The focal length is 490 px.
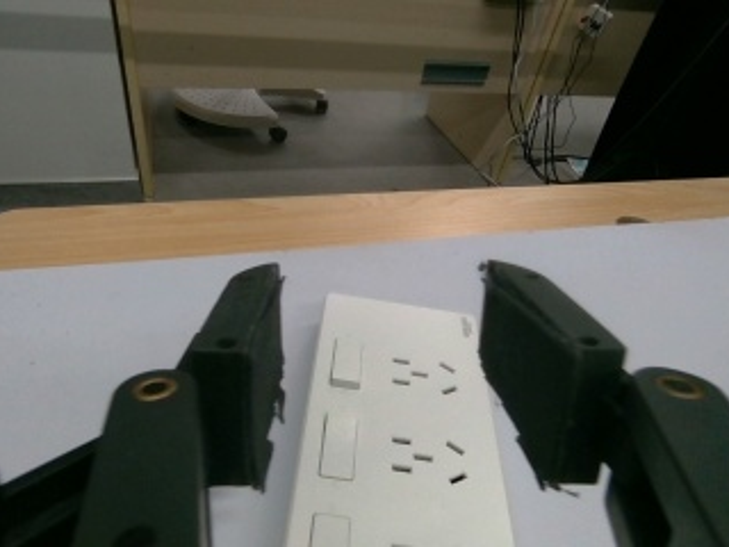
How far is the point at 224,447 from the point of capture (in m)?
0.073

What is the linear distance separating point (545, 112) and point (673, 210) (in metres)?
1.276

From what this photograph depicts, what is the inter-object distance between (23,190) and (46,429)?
1.312 m

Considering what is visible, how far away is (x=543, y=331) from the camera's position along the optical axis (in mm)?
80

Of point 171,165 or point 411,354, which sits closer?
point 411,354

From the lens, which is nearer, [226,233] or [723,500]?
[723,500]

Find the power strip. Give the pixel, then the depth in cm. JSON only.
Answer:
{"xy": [395, 438], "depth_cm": 21.0}

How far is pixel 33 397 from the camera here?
21.7cm

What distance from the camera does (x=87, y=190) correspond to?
1.296m

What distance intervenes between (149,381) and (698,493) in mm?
65

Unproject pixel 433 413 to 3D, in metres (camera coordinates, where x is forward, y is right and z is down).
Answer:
(0.224, 0.031, 0.063)

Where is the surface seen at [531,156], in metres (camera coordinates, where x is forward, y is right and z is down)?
(1.790, 0.589, -0.416)

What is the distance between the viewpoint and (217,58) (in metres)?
1.234

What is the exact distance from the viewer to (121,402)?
0.062 m

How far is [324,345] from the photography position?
243 millimetres

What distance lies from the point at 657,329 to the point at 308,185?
4.422 feet

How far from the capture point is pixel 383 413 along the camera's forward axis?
0.218 meters

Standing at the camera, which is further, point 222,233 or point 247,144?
point 247,144
